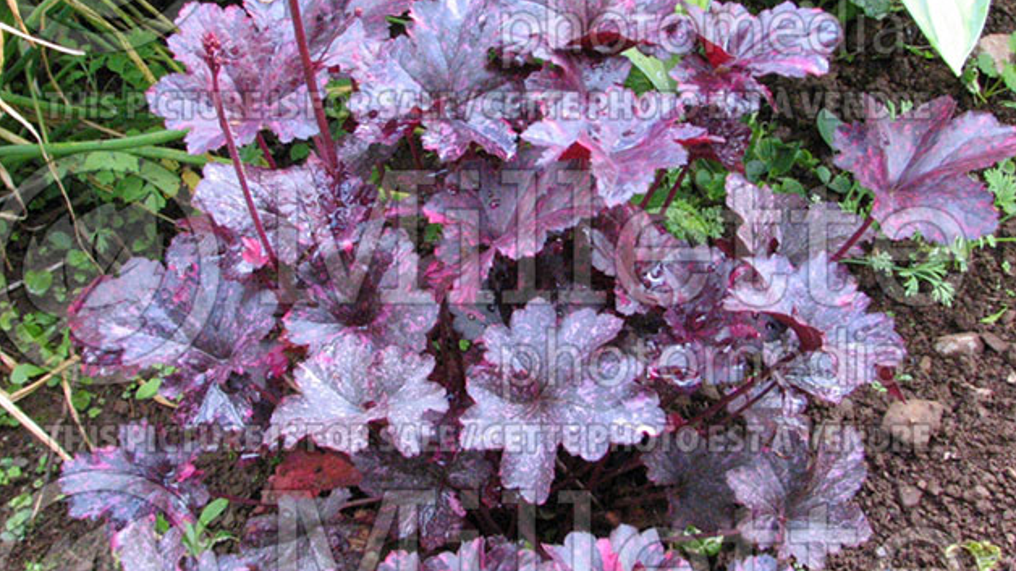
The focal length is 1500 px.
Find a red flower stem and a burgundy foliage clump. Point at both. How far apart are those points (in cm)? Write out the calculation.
Red flower stem: at (238, 160), depth ≈ 57.2 cm
Burgundy foliage clump: at (508, 330), depth ≈ 59.4 cm
Offset across the image ≈ 12.2 cm
Depth offset = 59.4 - 57.2 = 2.2 cm
Distance = √(offset across the image² + depth offset²) = √(12.2² + 2.2²) = 12.4 cm
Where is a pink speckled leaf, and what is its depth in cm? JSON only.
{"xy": [182, 335], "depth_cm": 61.5}
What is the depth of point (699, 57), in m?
0.622
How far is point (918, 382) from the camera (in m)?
0.793
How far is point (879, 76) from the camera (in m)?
0.905
